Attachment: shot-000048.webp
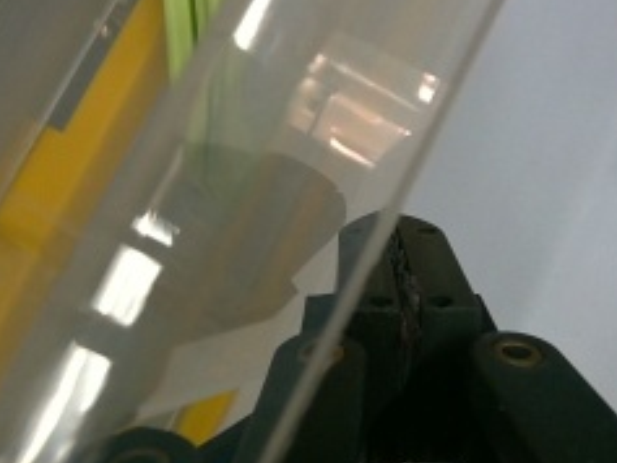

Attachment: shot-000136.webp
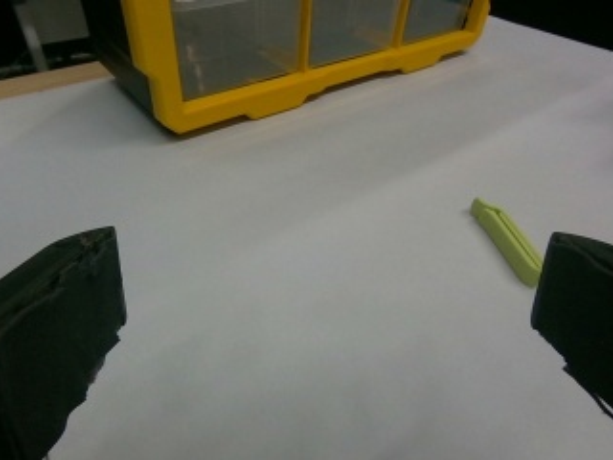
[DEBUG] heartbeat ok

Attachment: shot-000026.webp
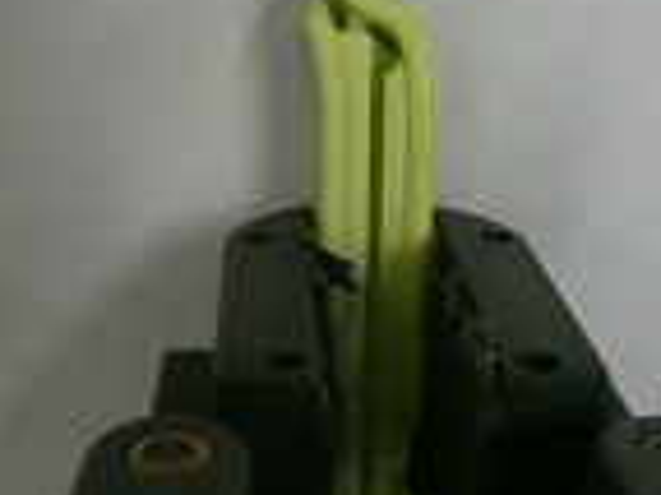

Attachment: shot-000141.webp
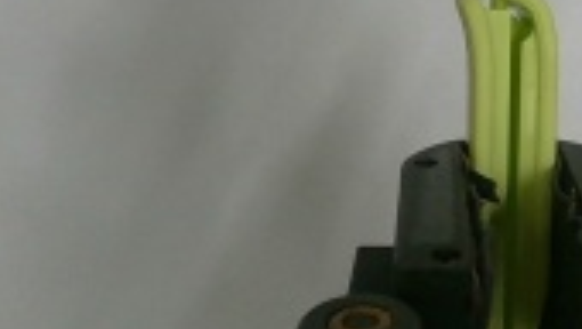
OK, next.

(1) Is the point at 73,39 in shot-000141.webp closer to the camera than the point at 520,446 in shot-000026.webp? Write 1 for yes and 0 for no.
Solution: 0
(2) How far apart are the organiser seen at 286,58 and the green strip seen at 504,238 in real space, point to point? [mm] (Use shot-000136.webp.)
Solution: around 223 millimetres
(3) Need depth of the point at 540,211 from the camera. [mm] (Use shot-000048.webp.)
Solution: around 315 millimetres
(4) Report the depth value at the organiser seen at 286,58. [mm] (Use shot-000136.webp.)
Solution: around 347 millimetres
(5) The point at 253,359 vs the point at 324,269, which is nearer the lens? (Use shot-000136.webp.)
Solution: the point at 253,359
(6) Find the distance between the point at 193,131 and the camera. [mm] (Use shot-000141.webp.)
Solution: around 177 millimetres
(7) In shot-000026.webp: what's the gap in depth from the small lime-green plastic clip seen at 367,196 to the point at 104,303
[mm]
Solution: around 21 millimetres
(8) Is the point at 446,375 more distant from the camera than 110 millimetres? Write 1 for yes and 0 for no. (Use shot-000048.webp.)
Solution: 0
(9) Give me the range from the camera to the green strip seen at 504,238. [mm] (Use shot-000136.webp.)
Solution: around 245 millimetres
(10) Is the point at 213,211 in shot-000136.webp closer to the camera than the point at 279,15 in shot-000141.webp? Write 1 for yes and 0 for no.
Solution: 0
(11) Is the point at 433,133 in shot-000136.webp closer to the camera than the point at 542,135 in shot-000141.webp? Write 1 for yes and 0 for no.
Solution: 0
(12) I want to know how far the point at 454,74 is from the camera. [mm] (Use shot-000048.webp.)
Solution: around 332 millimetres
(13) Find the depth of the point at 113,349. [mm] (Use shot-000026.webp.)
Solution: around 107 millimetres
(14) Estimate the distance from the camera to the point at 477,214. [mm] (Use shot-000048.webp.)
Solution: around 319 millimetres
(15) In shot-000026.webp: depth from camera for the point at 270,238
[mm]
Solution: around 91 millimetres
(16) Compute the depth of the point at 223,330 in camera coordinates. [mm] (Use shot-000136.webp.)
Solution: around 192 millimetres
